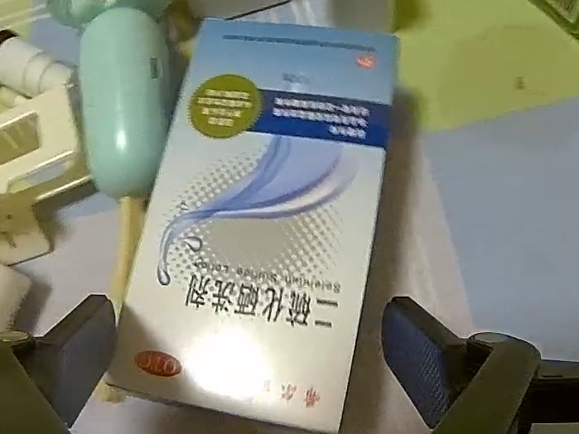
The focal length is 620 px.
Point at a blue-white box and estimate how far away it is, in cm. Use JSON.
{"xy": [260, 217], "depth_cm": 16.8}
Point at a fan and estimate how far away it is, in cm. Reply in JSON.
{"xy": [119, 18], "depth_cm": 21.3}
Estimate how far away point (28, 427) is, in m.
0.068
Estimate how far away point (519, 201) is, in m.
0.197
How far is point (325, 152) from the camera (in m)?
0.173
